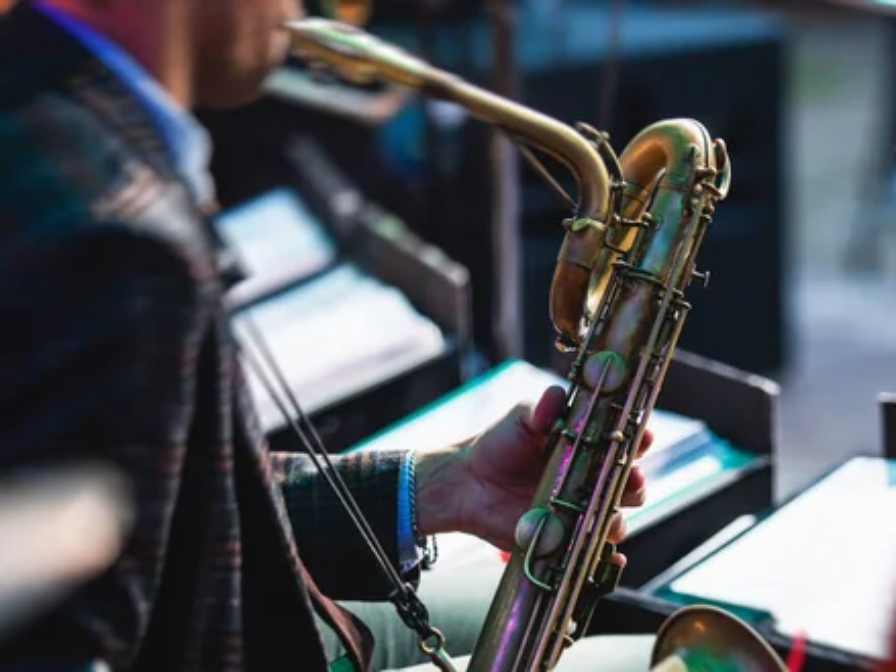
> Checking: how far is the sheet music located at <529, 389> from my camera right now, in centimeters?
Approximately 191.1cm.
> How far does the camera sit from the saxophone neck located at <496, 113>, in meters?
About 1.656m from the camera.
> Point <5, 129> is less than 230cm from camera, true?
Yes.
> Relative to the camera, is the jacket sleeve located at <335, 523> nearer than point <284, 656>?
No.
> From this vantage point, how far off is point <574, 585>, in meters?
I'd estimate 1.445m.
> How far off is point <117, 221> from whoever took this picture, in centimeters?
It's 114.2cm away.
